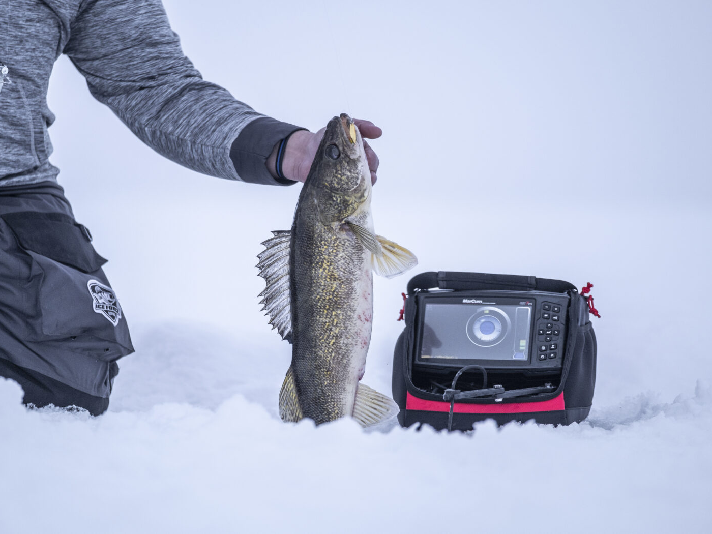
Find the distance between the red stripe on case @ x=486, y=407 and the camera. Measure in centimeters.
137
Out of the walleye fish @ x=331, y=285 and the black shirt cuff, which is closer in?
walleye fish
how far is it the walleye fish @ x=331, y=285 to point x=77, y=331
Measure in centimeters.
51
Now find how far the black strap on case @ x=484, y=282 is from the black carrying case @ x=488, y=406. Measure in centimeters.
21
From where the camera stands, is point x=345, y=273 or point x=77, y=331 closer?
point x=345, y=273
